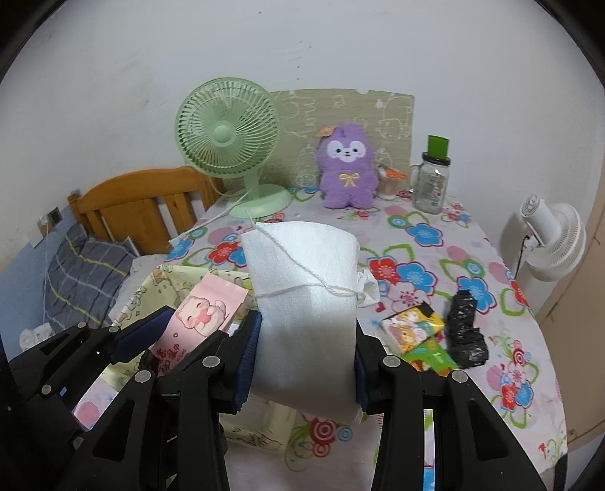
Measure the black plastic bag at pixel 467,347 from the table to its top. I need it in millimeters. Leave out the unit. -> 40
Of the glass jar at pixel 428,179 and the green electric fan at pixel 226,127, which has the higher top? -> green electric fan
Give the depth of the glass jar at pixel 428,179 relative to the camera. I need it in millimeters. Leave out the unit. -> 455
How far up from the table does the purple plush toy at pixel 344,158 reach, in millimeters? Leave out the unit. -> 167
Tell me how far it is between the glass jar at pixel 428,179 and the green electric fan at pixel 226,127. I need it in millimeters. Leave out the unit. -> 443
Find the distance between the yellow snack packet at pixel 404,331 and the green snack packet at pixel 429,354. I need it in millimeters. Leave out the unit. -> 42
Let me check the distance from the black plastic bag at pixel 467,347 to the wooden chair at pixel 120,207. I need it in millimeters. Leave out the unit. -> 1115
